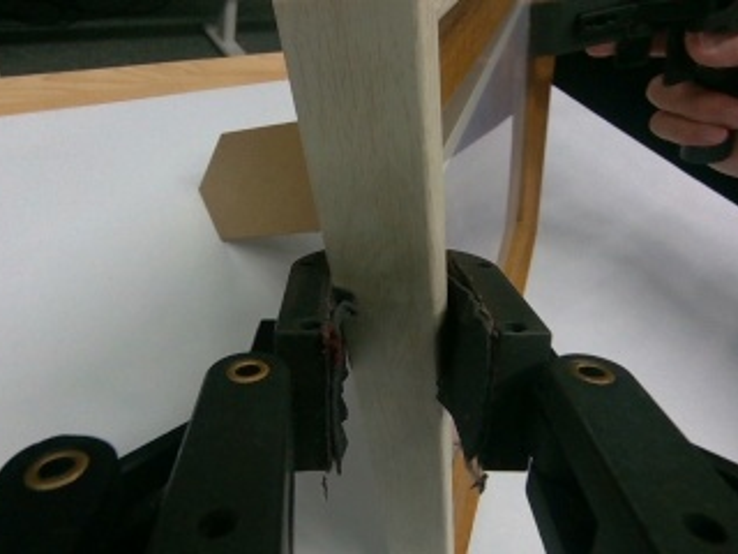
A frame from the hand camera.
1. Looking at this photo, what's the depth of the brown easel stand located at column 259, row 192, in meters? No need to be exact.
Roughly 0.26 m from the viewpoint.
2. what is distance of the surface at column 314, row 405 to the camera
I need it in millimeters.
80 mm, roughly.
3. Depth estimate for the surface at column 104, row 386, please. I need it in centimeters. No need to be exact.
Somewhere near 21 cm.
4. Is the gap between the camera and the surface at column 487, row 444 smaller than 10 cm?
yep
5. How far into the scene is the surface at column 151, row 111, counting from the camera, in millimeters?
I'd say 349 mm.
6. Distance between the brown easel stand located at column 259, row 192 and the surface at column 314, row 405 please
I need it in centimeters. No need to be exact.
Approximately 19 cm.
